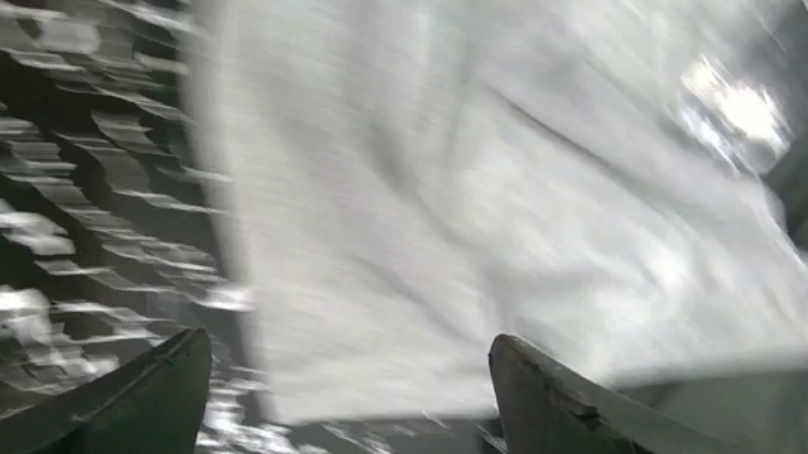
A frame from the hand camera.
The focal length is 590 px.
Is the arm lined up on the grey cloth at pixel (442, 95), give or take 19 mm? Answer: No
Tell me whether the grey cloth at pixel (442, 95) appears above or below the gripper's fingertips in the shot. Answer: Above.
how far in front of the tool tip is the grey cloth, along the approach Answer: Approx. 149 mm.
